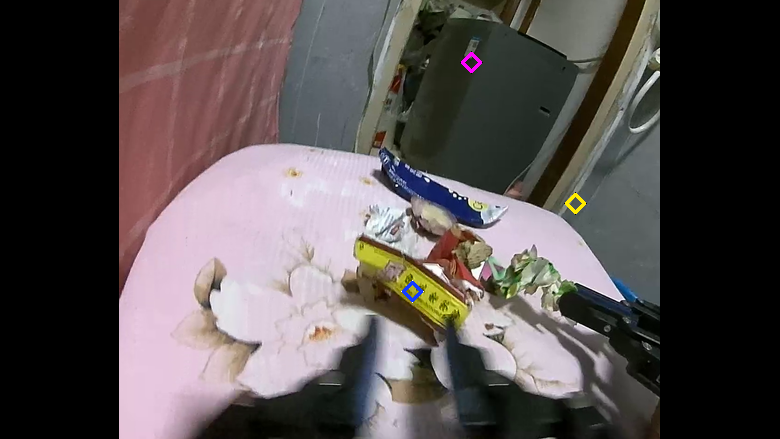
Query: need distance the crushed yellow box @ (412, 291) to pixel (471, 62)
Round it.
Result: Around 109 cm
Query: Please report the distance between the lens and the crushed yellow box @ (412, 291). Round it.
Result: Around 13 cm
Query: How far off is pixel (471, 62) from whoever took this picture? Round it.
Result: Around 95 cm
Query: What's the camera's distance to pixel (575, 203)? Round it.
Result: Around 90 cm
